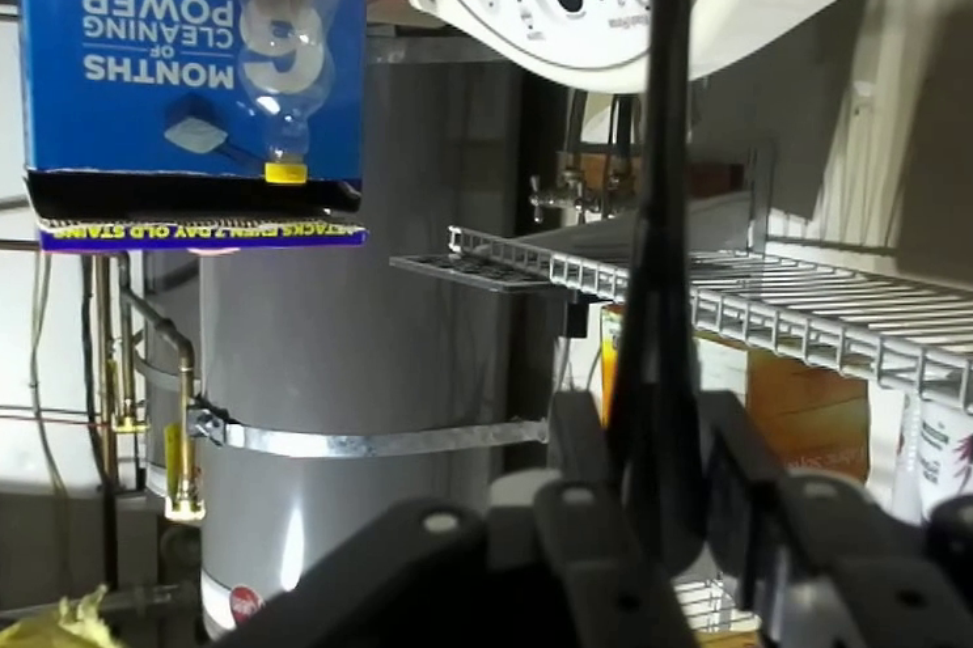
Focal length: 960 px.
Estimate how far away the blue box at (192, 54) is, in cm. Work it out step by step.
Physical span ≈ 27.3 cm
Edges: (22, 53), (362, 55)
Apparent span = sqrt((362 - 22)^2 + (55 - 53)^2) = 340 px
Distance from the camera = focal length * physical span / apparent span = 960 * 27.3 / 340 = 77.1 cm
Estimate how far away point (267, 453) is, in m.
1.213
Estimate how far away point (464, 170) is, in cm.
131.7
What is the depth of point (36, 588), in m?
1.935
